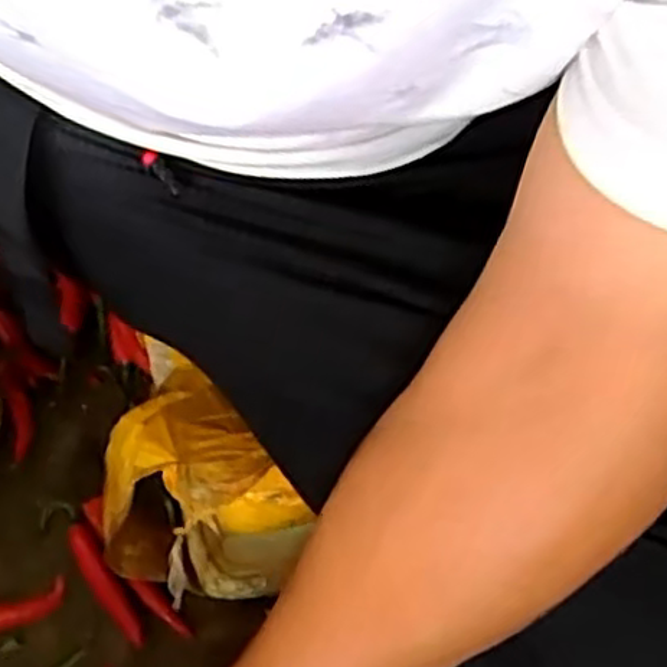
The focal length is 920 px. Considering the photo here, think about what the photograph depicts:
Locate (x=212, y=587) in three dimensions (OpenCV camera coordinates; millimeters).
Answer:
(-73, 154, 545)

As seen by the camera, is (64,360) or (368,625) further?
(64,360)

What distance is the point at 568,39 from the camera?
0.834ft

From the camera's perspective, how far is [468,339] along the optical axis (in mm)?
309

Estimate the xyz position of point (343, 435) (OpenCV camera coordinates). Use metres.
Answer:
(0.004, 0.046, 0.412)

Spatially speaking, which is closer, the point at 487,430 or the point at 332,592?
the point at 487,430

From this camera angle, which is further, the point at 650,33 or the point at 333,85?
the point at 333,85

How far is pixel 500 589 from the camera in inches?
12.33

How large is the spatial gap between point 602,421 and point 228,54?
0.506ft

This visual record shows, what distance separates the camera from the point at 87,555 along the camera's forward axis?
0.550m

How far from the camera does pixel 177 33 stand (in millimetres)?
272

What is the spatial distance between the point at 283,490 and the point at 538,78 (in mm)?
273

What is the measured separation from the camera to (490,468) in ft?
0.989

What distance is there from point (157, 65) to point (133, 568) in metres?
0.339

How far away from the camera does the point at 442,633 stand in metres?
0.325

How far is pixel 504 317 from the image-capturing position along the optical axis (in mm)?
295

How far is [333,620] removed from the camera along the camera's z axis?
0.336 m

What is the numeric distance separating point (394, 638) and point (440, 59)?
0.194 m

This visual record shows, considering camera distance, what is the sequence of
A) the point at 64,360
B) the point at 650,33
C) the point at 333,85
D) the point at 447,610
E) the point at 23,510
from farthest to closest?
the point at 64,360, the point at 23,510, the point at 447,610, the point at 333,85, the point at 650,33

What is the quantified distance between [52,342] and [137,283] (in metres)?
0.258

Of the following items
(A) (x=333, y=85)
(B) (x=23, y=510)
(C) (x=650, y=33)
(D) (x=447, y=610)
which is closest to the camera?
(C) (x=650, y=33)

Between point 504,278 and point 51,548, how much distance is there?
38.6 centimetres

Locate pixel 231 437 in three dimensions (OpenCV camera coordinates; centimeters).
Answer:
(-5.5, 5.6, 48.9)
